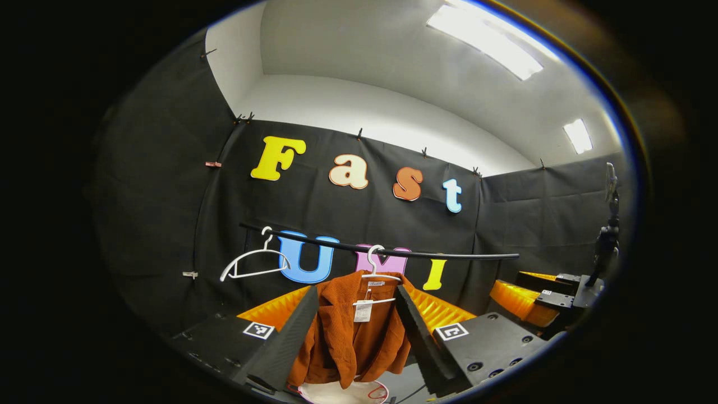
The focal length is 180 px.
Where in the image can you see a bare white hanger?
[252,264]

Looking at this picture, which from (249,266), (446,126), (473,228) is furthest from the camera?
(446,126)

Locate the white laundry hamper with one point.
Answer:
[342,393]

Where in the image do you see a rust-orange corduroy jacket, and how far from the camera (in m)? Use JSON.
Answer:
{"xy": [348, 331], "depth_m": 0.334}

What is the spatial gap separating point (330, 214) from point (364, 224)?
0.201m

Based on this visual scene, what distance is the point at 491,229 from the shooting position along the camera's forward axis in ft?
3.235

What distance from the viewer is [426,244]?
998mm

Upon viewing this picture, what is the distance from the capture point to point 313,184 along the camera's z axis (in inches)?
39.97

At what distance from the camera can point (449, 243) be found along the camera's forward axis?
40.48 inches

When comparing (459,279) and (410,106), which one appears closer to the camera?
(459,279)

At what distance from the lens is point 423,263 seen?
94.0 centimetres

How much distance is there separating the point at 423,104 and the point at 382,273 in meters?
2.480

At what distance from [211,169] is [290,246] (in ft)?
2.494

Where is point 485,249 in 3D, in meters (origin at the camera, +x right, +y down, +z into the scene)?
(0.856, 0.347, 0.961)

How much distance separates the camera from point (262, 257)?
81.4cm

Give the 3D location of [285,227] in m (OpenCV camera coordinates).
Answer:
(-0.388, 0.137, 0.889)

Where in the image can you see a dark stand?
(608,235)

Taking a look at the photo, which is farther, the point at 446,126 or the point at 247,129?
the point at 446,126

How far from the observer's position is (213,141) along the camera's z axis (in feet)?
2.616

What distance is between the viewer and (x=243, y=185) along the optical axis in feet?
2.962

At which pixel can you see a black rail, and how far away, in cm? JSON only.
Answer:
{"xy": [430, 255], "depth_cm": 39.6}

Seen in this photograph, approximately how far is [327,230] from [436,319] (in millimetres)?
886
